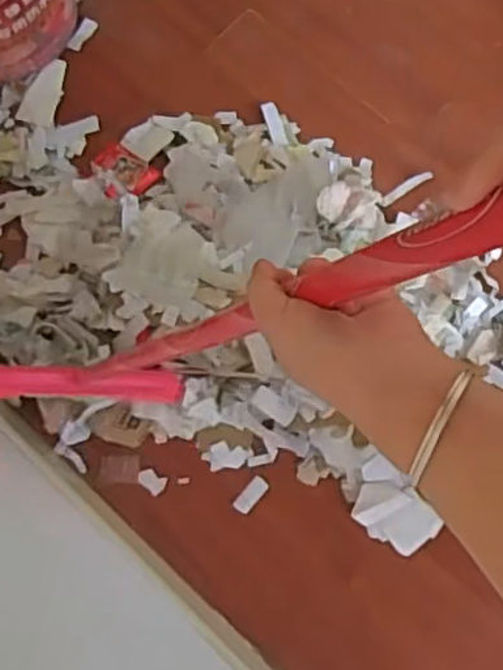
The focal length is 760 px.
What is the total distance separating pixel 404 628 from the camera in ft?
3.954

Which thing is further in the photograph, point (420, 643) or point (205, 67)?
point (205, 67)

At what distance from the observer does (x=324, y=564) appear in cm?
122.2

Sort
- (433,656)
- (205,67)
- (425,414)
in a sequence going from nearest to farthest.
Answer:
(425,414), (433,656), (205,67)

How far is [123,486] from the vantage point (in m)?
1.272

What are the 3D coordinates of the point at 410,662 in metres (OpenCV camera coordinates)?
(0.243, 0.480, 1.205)

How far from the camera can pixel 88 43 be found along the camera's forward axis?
4.609 feet

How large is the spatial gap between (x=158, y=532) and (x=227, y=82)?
0.784 meters

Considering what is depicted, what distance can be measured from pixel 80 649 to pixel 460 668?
1.862 ft

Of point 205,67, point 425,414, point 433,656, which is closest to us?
point 425,414

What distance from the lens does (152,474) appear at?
127.8 cm

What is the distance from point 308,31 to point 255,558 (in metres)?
0.926

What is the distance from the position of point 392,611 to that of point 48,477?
55.6 cm

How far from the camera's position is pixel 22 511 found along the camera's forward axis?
3.694ft

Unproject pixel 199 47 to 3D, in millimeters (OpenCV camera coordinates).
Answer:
(-100, -547, 1392)

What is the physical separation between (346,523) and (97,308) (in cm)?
51.3

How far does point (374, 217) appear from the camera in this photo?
1.274m

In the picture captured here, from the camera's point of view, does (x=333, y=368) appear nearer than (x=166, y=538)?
Yes

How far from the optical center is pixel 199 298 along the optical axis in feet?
3.957

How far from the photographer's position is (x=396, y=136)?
1337mm

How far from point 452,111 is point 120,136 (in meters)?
0.613

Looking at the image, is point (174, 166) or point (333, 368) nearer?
point (333, 368)

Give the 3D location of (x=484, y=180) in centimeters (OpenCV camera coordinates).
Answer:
(41.4, -27.5, 129.3)
